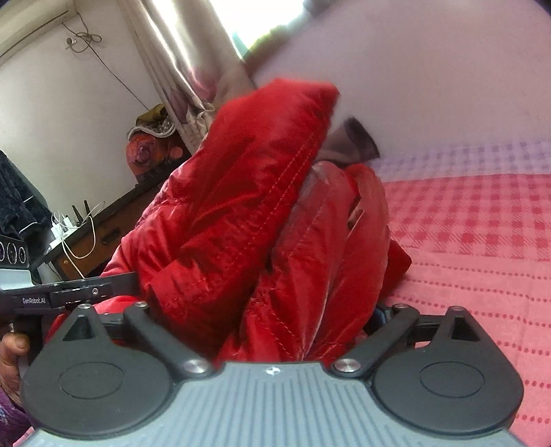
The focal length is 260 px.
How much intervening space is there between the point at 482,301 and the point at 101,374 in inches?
9.84

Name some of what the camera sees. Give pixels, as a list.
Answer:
- jacket [248, 213]

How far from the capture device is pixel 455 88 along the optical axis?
28.5 cm

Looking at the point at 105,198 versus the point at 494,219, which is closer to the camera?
the point at 494,219

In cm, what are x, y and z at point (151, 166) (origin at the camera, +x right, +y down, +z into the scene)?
(-57.1, -29.4, 103.8)

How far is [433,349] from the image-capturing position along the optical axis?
0.183 ft

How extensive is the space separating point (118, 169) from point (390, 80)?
1490mm

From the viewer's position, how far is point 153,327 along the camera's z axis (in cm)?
7.1

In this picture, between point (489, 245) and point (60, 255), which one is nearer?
point (489, 245)

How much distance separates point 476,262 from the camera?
198 mm

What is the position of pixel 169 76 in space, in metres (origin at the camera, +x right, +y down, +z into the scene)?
(-0.348, -0.504, 0.668)

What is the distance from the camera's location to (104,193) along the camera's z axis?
1.30 meters

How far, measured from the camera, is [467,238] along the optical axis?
0.23 m

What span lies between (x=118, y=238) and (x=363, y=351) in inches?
42.76

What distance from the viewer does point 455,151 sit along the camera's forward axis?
1.152ft

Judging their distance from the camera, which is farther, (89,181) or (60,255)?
(89,181)

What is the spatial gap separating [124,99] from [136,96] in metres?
0.09

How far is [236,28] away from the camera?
0.59 meters
